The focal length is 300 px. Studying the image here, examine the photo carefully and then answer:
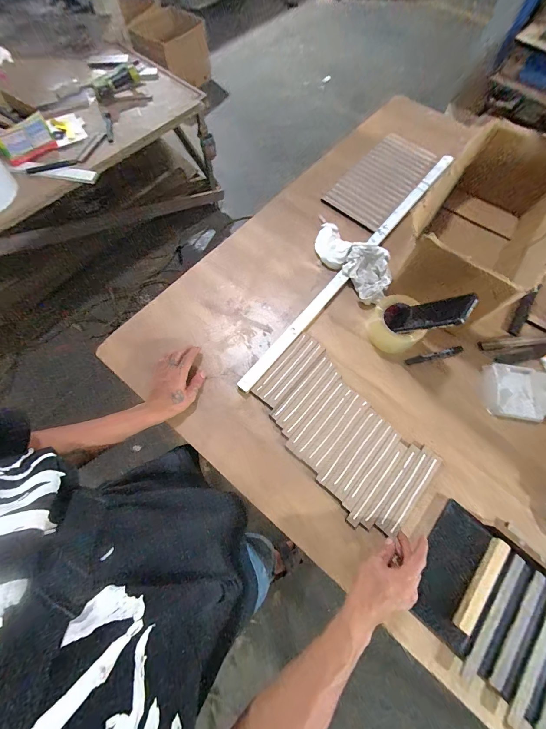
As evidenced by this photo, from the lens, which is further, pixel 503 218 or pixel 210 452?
pixel 503 218

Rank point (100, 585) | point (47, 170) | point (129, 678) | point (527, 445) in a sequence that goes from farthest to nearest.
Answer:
point (47, 170)
point (527, 445)
point (100, 585)
point (129, 678)

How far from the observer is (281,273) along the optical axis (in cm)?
71.7

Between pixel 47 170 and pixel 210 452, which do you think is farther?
pixel 47 170

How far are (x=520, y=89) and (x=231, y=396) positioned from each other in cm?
268.0

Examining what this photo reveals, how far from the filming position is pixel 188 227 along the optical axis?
1848mm

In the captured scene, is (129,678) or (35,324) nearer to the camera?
(129,678)

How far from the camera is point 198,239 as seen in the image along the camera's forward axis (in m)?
1.95

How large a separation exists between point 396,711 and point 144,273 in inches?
90.66

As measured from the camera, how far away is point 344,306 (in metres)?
0.68

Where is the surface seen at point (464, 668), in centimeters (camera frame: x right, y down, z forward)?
(28.9, 45.8, 44.4)

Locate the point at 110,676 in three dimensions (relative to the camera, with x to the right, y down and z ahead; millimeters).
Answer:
(-99, 189, 179)

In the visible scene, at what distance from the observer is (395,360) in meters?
0.65

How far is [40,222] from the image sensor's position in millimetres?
1253

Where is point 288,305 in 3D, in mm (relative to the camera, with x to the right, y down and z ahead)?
(37, -136, 683)

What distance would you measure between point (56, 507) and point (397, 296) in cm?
64.5

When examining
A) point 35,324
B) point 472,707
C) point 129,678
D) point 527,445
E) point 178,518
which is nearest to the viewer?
point 129,678

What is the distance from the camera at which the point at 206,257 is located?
0.72 meters

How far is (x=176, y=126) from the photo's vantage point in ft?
4.37

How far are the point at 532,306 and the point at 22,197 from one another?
1700mm

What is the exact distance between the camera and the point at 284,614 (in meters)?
1.15

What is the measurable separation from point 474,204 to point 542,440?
1.969 ft

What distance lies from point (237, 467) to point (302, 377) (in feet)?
0.71
